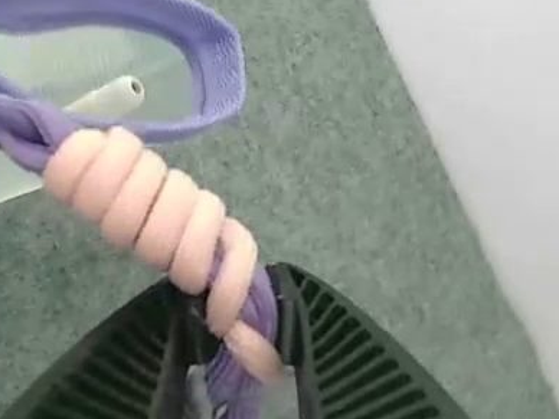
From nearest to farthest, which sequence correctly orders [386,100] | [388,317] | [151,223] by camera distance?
[151,223], [388,317], [386,100]

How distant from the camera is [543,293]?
1.699 ft

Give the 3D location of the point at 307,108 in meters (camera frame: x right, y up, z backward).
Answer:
(0.020, 0.073, -0.466)

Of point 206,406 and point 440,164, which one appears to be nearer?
point 206,406

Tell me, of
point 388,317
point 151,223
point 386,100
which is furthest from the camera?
point 386,100

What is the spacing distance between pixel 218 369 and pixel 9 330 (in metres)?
0.246

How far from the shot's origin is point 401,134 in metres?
0.516

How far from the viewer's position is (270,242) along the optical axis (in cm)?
42.1

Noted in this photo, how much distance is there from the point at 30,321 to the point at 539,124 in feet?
1.178

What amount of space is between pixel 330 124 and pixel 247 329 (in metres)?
0.382

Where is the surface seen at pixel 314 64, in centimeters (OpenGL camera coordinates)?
(2.6, 10.9, -48.1)

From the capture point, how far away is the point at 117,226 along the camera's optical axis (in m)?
0.095

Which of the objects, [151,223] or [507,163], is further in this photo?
[507,163]

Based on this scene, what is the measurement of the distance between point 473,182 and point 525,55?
115 millimetres

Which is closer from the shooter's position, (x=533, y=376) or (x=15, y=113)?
(x=15, y=113)

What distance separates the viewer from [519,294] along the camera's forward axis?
0.534m

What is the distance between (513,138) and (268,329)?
42.2cm

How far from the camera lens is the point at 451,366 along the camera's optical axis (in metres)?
0.486

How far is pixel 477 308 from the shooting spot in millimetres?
518

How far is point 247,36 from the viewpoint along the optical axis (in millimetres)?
450

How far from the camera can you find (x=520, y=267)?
0.523m

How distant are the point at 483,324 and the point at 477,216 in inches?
3.42

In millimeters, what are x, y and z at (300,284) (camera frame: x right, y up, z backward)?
(4, -13, -117)
